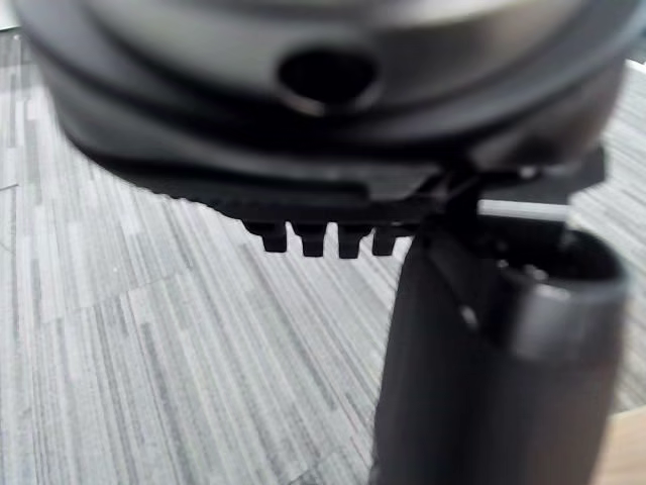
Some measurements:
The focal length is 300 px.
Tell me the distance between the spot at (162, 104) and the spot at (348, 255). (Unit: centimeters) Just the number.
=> 8.0
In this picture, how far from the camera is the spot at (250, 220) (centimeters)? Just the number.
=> 7.2
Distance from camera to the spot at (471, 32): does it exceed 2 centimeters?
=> yes
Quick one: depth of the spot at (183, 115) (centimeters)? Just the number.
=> 4.1
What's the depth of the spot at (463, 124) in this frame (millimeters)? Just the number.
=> 39
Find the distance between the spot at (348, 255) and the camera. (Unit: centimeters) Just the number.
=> 11.4
